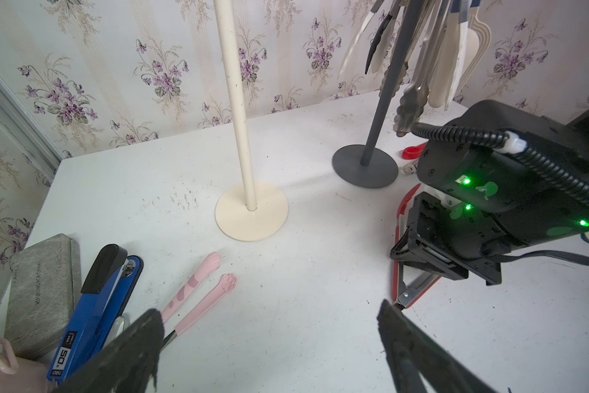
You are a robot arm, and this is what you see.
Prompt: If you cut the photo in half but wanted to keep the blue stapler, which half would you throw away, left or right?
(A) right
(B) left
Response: A

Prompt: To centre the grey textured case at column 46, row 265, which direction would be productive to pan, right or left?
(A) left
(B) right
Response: A

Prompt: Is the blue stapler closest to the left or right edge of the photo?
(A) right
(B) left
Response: B

